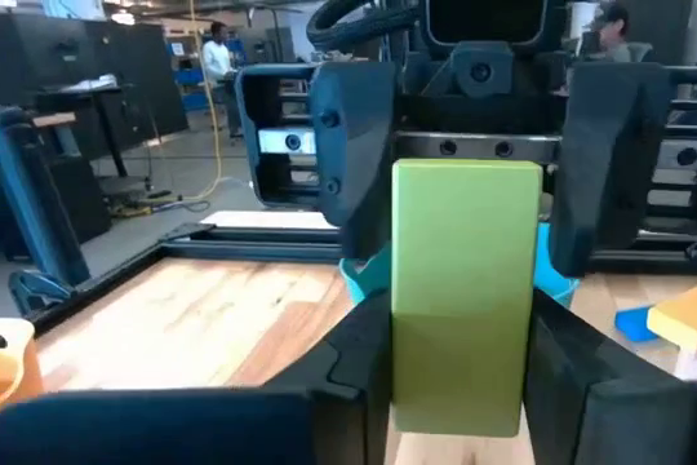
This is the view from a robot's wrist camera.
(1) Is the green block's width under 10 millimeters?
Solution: Nope.
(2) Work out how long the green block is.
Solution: 59 millimeters.
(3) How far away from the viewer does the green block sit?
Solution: 82 millimeters.
